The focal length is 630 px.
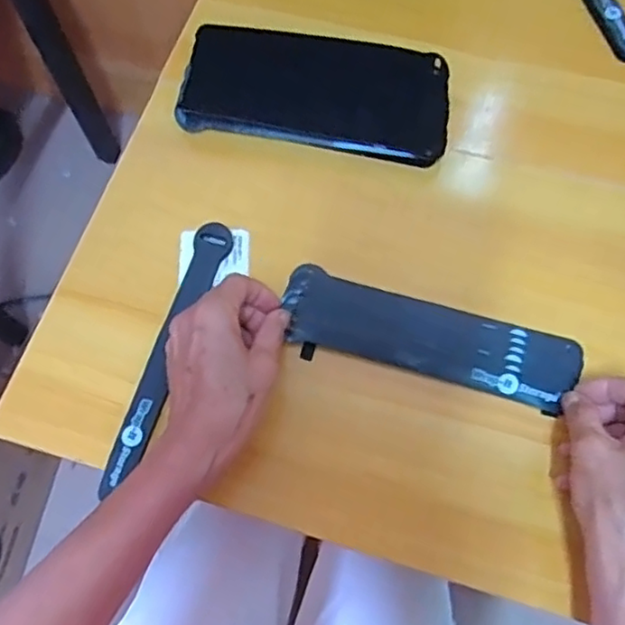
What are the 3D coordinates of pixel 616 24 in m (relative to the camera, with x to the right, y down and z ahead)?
(0.249, -0.236, 0.521)

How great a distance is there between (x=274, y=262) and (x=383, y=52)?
0.608ft

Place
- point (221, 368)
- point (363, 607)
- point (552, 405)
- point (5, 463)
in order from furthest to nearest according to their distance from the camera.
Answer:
point (5, 463), point (363, 607), point (552, 405), point (221, 368)

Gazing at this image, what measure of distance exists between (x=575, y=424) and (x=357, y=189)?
0.758ft

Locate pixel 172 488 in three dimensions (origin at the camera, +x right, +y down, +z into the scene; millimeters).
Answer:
(-74, 92, 332)

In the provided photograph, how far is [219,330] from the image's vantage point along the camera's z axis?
360mm

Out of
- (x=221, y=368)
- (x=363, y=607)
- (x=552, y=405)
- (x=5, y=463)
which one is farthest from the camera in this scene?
(x=5, y=463)

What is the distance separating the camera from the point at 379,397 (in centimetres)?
42.5

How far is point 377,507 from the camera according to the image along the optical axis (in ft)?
1.39

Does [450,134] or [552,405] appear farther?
[450,134]

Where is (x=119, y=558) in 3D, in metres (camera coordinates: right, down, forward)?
(-0.096, 0.122, 0.314)

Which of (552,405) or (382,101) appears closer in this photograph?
(552,405)

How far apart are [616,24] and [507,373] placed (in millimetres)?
321

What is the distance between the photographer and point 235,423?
0.35 metres

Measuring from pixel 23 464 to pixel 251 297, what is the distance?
0.55m

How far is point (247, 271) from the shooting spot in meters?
0.45

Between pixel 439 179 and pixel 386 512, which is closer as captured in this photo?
pixel 386 512

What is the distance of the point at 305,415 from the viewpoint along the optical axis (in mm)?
428

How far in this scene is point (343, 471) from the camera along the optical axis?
0.43m

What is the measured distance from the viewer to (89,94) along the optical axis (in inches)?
38.50

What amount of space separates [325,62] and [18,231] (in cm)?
79.5

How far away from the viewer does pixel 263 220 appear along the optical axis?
1.567ft

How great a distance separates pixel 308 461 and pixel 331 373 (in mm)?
61
